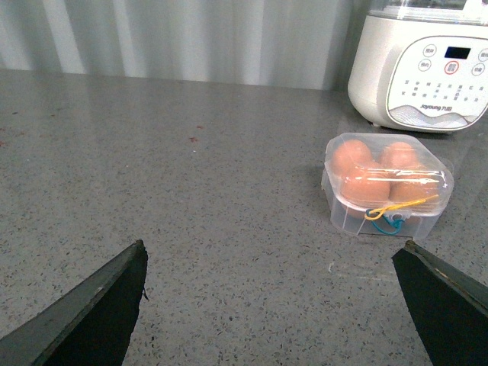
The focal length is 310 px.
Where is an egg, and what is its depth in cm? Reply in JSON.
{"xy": [353, 152], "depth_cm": 28.5}
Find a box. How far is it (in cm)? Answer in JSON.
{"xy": [386, 186], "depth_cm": 26.2}
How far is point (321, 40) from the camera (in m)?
0.661
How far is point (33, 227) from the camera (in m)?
0.271
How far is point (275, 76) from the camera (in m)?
0.709
